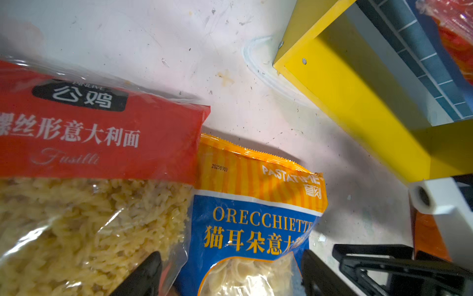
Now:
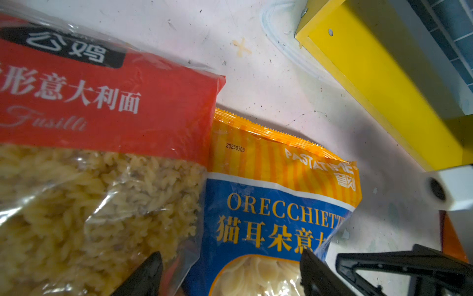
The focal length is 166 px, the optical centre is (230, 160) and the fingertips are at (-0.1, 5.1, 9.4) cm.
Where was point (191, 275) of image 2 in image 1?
[182, 276]
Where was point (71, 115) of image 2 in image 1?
[88, 152]
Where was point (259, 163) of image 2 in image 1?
[239, 180]
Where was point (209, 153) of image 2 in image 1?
[197, 173]
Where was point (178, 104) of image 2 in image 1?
[170, 136]
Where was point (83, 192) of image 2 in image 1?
[94, 211]
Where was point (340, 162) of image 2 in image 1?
[309, 174]
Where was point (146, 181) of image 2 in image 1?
[144, 200]
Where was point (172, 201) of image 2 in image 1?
[165, 214]
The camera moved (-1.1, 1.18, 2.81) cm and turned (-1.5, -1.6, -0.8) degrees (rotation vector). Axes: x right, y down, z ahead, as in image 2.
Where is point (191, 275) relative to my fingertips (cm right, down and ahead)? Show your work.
Same point in image 1: (182, 276)
Lens distortion: small
Without the rotation = (182, 276) rotated by (1.5, 1.6, 0.8) degrees = (186, 268)
Shift in y = 268 - 275 = -7 px, too small to triangulate
Depth by eye ≈ 11.4 cm
Right of the camera ≈ -2.7 cm
Down from the camera ≈ 7.3 cm
Offset = (right, down, depth) - fingertips = (-2.7, 7.3, 11.4) - (-0.1, 5.1, 9.4) = (-2.6, 2.2, 2.0) cm
Between the fingers? no
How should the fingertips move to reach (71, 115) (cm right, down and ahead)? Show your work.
Same point in image 1: (88, 152)
Lens distortion: small, but non-square pixels can throw off triangulation
Depth by eye ≈ 8.3 cm
Right of the camera ≈ -7.9 cm
Down from the camera ≈ -2.1 cm
Offset = (right, down, depth) - fingertips = (-7.9, -2.1, 8.3) - (-0.1, 5.1, 9.4) = (-7.8, -7.2, -1.1) cm
Between the fingers? no
